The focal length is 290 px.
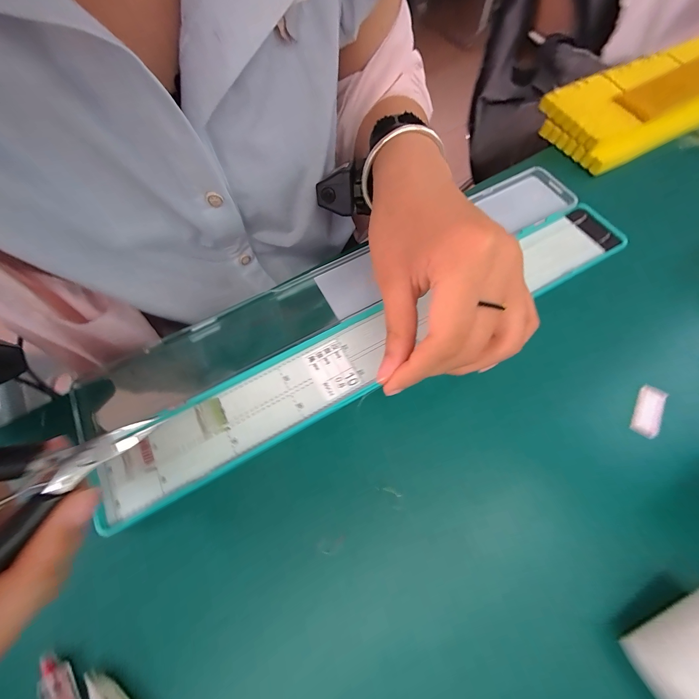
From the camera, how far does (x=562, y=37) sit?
1.906ft

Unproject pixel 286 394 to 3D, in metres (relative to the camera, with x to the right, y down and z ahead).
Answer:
(-0.046, 0.033, 0.213)

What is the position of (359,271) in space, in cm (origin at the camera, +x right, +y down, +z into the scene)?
(0.8, -6.4, 24.3)

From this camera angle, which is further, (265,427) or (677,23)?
(677,23)

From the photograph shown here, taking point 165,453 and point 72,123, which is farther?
point 165,453

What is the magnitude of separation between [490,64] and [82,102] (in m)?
0.840

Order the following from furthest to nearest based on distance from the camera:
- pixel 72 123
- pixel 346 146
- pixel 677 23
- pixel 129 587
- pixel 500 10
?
1. pixel 500 10
2. pixel 677 23
3. pixel 346 146
4. pixel 129 587
5. pixel 72 123

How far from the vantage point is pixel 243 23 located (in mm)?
144

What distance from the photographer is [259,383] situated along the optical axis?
217 mm

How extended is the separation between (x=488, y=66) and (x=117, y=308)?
2.877ft

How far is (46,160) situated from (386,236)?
0.185 meters

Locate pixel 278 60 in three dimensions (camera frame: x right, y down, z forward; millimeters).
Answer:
(-45, -183, 186)

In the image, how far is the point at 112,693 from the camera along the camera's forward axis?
15.5 cm

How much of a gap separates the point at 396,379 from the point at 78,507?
0.145 m

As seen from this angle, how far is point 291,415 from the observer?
0.207 m

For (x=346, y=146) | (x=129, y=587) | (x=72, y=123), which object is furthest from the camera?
(x=346, y=146)

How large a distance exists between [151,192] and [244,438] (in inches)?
6.78

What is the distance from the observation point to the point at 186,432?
217 mm

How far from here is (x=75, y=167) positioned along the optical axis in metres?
0.162

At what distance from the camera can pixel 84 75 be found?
5.36 inches

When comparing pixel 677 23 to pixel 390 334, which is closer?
pixel 390 334

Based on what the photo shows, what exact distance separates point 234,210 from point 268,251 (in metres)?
0.089

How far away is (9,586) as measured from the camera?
0.098 metres
